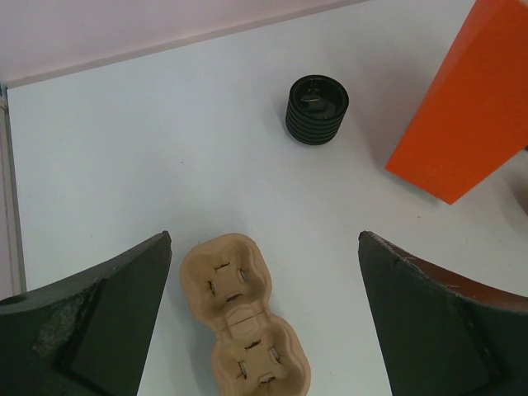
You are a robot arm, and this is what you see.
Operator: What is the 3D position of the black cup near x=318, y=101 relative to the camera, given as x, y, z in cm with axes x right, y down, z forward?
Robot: (8.0, -15.6, 50.4)
